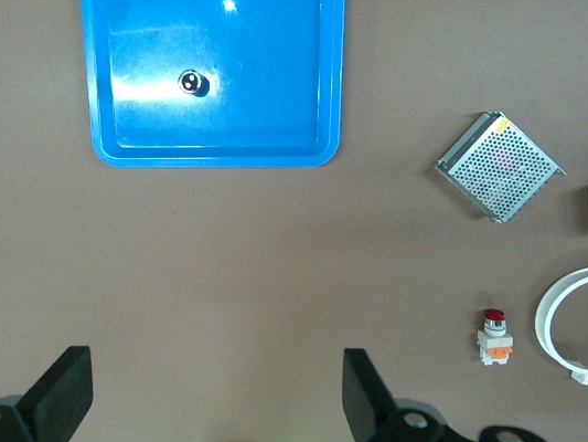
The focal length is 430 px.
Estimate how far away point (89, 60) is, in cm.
55.5
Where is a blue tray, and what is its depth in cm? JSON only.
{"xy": [214, 50], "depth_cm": 57.4}
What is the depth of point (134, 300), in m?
0.654
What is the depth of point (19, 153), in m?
0.610
